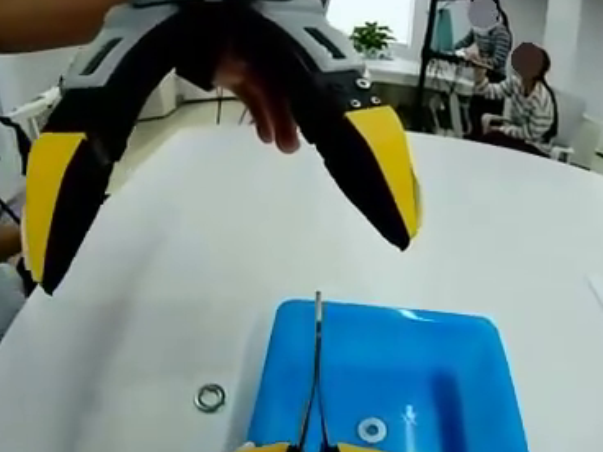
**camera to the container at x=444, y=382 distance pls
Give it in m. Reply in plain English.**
Somewhere near 0.184 meters.

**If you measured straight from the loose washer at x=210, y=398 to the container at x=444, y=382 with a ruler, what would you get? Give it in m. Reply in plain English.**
It's about 0.145 meters.

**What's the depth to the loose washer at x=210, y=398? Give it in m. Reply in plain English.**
I'd say 0.183 meters.

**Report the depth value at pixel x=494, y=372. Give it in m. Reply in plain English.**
It's 0.147 meters away.

